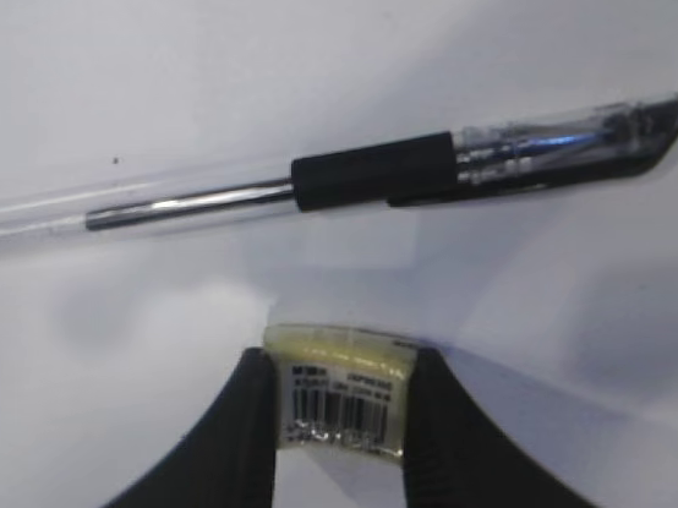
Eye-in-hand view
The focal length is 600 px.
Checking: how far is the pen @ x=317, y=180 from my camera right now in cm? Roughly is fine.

Approx. 10 centimeters.

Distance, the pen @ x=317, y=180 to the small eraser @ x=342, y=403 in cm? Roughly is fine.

Approx. 4 centimeters.

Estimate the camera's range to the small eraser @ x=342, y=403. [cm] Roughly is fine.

Approx. 11 centimeters.

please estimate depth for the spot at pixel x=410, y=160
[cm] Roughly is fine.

Approx. 10 centimeters.

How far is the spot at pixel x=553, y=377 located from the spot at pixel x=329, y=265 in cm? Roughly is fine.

Approx. 5 centimeters.

